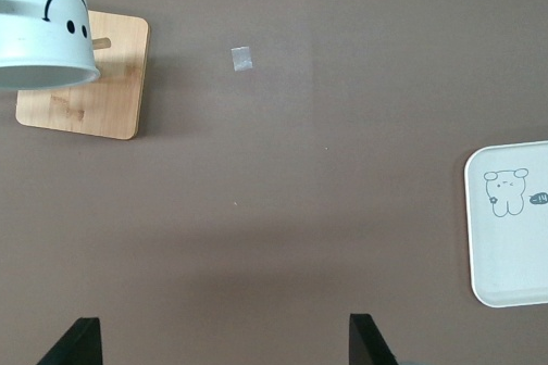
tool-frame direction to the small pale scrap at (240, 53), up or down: up
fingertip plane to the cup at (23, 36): 12 cm
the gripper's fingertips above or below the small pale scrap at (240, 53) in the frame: below
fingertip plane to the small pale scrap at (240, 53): 40 cm
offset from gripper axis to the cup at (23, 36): 14 cm to the left, 14 cm up
